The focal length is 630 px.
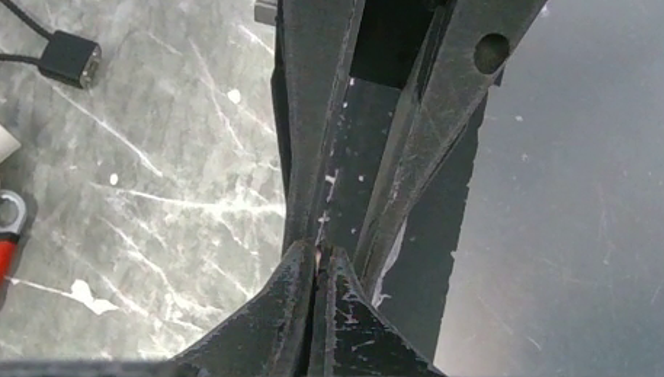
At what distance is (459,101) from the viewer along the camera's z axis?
0.486ft

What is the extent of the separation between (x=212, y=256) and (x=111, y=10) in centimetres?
20.0

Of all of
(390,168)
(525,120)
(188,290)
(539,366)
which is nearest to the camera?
(390,168)

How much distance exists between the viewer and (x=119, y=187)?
17.57 inches

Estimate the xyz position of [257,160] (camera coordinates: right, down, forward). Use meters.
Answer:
(-0.055, -0.021, 0.471)

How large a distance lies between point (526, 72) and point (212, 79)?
262 mm

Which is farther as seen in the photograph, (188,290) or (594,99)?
(594,99)

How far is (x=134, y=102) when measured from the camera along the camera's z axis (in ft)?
1.514

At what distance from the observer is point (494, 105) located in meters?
0.517

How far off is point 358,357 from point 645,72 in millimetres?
565

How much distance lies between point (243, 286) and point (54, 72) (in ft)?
0.651

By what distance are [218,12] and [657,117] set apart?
0.390 m

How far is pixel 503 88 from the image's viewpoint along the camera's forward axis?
52.2 centimetres

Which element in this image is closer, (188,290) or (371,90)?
(188,290)

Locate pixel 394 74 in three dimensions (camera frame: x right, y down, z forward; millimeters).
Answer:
(20, -37, 205)

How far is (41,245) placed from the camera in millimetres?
428

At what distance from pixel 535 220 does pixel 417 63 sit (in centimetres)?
36.1

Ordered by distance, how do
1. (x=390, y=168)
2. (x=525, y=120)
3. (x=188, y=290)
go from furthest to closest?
(x=525, y=120) → (x=188, y=290) → (x=390, y=168)

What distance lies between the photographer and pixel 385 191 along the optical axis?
0.521 ft

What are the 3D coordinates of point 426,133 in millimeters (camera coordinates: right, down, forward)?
(23, -13, 152)

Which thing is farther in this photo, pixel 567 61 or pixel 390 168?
pixel 567 61

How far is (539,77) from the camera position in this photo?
0.531m

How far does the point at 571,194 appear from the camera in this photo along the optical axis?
51.4 cm
